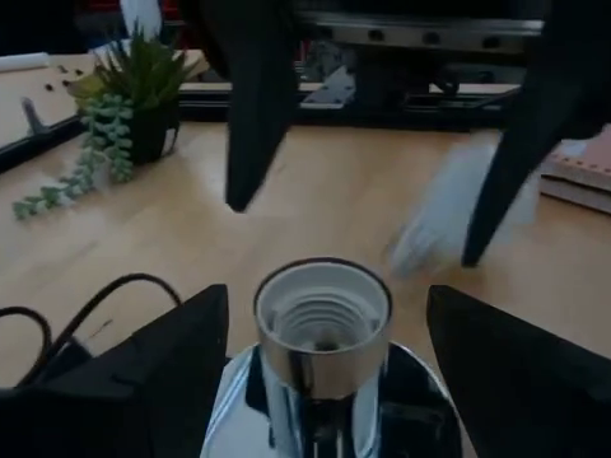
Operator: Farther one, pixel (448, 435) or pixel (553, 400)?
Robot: pixel (448, 435)
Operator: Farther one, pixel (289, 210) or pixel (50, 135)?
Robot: pixel (50, 135)
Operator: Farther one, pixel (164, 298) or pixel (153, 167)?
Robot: pixel (153, 167)
